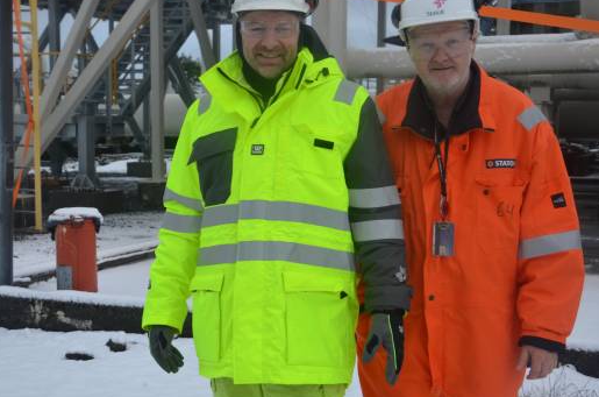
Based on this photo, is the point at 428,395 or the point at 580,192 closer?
the point at 428,395

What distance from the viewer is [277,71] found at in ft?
7.38

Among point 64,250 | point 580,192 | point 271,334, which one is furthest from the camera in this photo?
point 580,192

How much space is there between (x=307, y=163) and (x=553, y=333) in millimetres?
921

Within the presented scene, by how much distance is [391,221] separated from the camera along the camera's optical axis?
216 centimetres

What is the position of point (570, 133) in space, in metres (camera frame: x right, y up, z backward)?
(7.00, 1.68, -17.67)

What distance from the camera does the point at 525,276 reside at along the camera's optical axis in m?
2.22

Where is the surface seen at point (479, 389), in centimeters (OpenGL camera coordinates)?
(58, -62, -224)

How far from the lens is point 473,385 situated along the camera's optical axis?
2247mm

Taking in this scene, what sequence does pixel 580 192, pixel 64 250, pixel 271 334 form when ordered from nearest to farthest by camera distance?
pixel 271 334 < pixel 64 250 < pixel 580 192

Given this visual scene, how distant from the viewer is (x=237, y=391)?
2.23m

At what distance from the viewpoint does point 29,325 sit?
5.46 meters

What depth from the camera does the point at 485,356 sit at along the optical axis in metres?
2.23

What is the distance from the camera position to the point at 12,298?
216 inches

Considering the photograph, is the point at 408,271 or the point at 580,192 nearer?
the point at 408,271

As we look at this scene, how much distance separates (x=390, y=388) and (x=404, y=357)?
127 millimetres

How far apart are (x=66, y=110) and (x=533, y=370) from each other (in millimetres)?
8879

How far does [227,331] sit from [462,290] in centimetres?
76

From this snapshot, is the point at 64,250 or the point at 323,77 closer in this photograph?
the point at 323,77

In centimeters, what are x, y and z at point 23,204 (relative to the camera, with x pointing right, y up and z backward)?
(-427, -9, -1088)

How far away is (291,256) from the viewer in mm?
2118

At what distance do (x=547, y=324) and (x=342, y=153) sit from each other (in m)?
0.82

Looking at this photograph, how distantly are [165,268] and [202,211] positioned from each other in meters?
0.23
